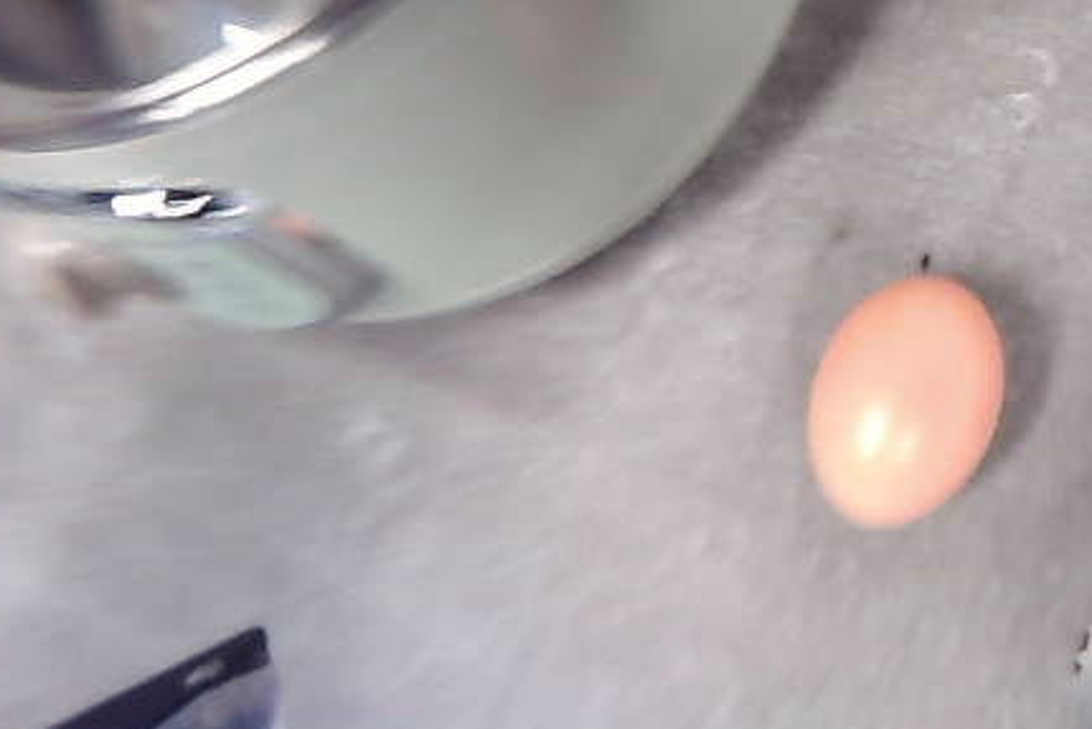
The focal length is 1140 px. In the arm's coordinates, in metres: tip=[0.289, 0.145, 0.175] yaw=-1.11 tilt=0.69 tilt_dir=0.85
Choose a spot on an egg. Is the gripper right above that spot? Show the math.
Egg: at (905, 402)
Going straight down, the gripper lands at: (867, 706)
Error right in the picture ≈ 0.016 m
Error up in the picture ≈ 0.066 m
Picture right, in the arm's axes = (cos(yaw), sin(yaw)) = (cos(-1.11), sin(-1.11)) = (0.445, -0.896)
Picture up, in the arm's axes = (-sin(yaw), cos(yaw)) = (0.896, 0.445)
Move = error right · picture right + error up · picture up = 0.016 · (0.445, -0.896) + 0.066 · (0.896, 0.445) = (0.066, 0.015) m
Target = tip + move = (0.289, 0.145) + (0.066, 0.015) = (0.355, 0.160) m
Distance to move = √(0.066² + 0.015²) = 0.068 m
Lined up (within 0.02 m)? 0.068 ≥ 0.02, so no
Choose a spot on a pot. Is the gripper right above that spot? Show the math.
Pot: at (280, 80)
Going straight down, the gripper lands at: (867, 706)
Error right in the picture ≈ -0.084 m
Error up in the picture ≈ 0.105 m
Picture right, in the arm's axes = (cos(yaw), sin(yaw)) = (cos(-1.11), sin(-1.11)) = (0.445, -0.896)
Picture up, in the arm's axes = (-sin(yaw), cos(yaw)) = (0.896, 0.445)
Move = error right · picture right + error up · picture up = -0.084 · (0.445, -0.896) + 0.105 · (0.896, 0.445) = (0.057, 0.122) m
Target = tip + move = (0.289, 0.145) + (0.057, 0.122) = (0.346, 0.267) m
Distance to move = √(0.057² + 0.122²) = 0.135 m
Lined up (within 0.02 m)? 0.135 ≥ 0.02, so no
